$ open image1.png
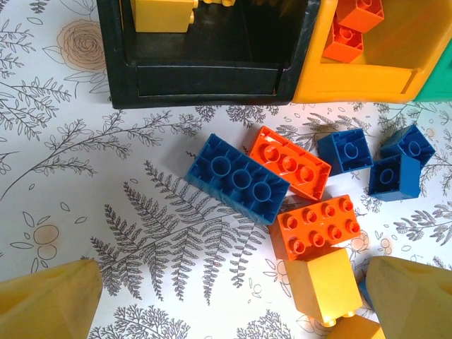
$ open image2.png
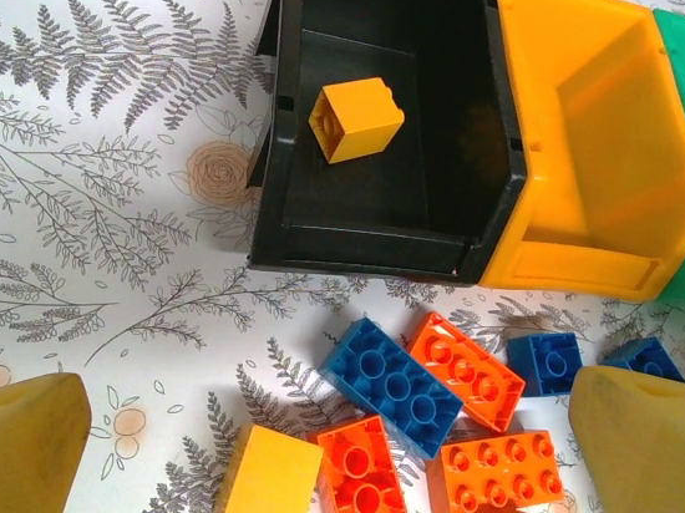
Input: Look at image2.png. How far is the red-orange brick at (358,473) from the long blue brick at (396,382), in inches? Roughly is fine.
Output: Around 2 inches.
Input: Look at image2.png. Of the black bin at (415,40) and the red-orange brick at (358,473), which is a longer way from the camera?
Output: The black bin is the farther one.
